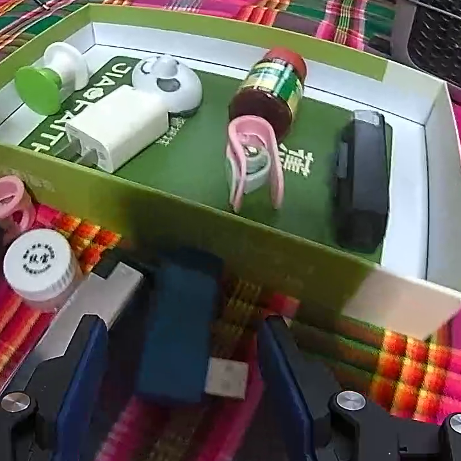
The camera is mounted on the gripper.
From the camera, how far is the white-capped bottle (millimetres)? Roughly is fine.
Answer:
It's roughly 132 mm from the lens.
Jaw opening for the blue USB stick (millimetres)? Roughly is fine.
Answer:
Roughly 22 mm.
What's the depth of the blue USB stick in this frame (millimetres)? Roughly is fine.
Answer:
Close to 122 mm.
distance from the white-capped bottle at (x=44, y=268) to the blue USB stick at (x=178, y=332) (millimetres)? Roughly is fine.
Answer:
Close to 52 mm.
